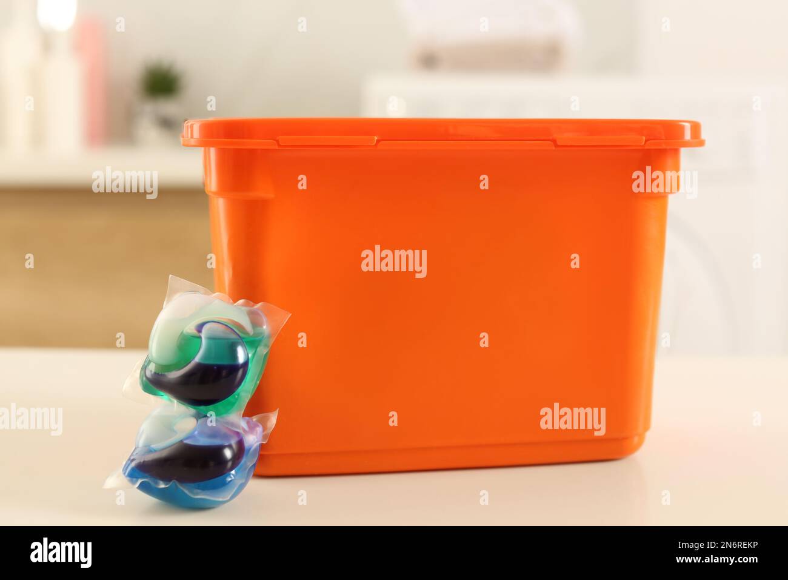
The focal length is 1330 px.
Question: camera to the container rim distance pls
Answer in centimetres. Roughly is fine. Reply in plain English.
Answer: The camera is 53 centimeters from the container rim.

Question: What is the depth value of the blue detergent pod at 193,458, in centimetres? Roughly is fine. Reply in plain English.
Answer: Estimated at 49 centimeters.

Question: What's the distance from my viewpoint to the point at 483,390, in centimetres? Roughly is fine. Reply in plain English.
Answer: About 55 centimeters from the camera.

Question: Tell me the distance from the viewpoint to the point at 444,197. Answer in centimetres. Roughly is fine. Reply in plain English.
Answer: Its depth is about 54 centimeters.

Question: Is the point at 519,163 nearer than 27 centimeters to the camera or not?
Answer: No.

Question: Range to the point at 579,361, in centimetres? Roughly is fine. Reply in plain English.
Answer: Roughly 56 centimeters from the viewpoint.

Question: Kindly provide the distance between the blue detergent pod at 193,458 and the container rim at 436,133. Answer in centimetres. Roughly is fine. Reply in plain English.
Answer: Estimated: 16 centimeters.

